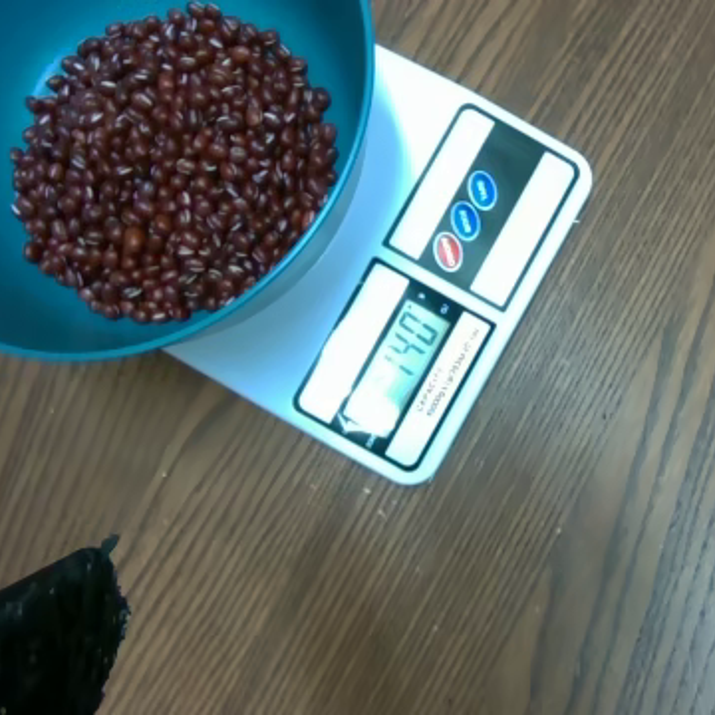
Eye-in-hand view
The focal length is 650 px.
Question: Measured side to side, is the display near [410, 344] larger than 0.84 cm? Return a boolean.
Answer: True

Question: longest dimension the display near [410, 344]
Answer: Around 5.4 cm.

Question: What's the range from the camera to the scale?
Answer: Around 25.4 cm.

